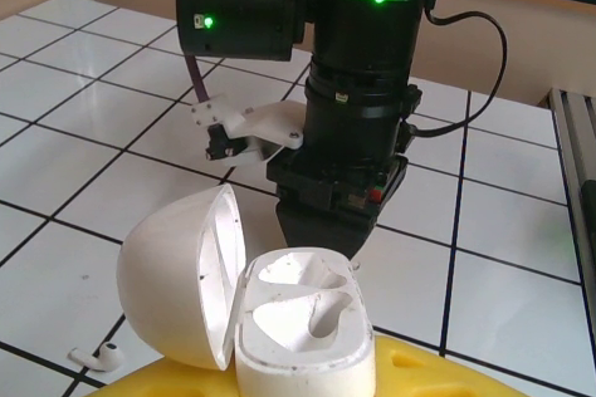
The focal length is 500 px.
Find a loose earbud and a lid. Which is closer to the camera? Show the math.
Loose earbud: pixel (110, 359), depth: about 29.0 cm
Lid: pixel (176, 280), depth: about 6.4 cm
Depths: 6.4 < 29.0
Closer to the camera: lid
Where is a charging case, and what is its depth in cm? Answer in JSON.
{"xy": [306, 381], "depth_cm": 6.3}
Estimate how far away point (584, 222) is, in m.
0.44
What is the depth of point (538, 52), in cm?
63.1
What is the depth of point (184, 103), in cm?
52.9
